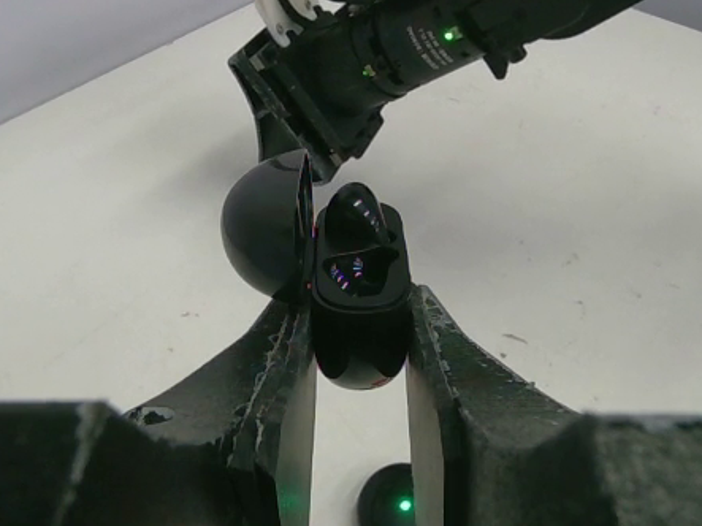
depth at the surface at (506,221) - 47 centimeters.
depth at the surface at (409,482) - 33 centimeters.
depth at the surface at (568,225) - 47 centimeters.
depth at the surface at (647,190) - 50 centimeters.
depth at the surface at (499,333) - 41 centimeters.
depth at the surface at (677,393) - 38 centimeters.
